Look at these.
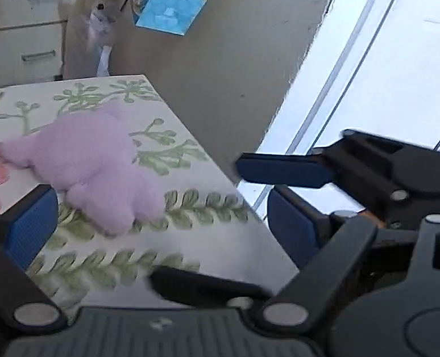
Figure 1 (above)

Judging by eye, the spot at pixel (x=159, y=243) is 28.6 cm from the camera.
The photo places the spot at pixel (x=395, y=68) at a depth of 79.0 cm.
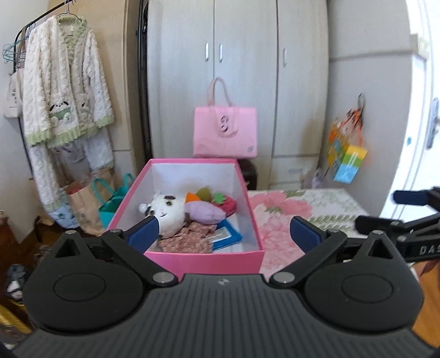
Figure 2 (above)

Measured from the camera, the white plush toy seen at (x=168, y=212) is 31.6 cm away.
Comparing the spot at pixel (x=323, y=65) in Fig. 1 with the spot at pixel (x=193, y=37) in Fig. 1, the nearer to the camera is the spot at pixel (x=323, y=65) in Fig. 1.
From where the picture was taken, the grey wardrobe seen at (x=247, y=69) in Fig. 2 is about 100.2 cm away.
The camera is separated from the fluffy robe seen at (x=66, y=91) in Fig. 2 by 68.8 cm.
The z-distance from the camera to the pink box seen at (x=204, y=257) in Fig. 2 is 21.7 cm.
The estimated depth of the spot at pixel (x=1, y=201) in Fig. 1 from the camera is 25.7 cm.
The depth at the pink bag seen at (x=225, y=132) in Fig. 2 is 101.0 cm.
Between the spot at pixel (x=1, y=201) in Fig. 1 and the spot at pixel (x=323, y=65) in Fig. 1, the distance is 54.9 cm.
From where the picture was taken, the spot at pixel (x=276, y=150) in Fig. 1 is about 78.9 cm away.
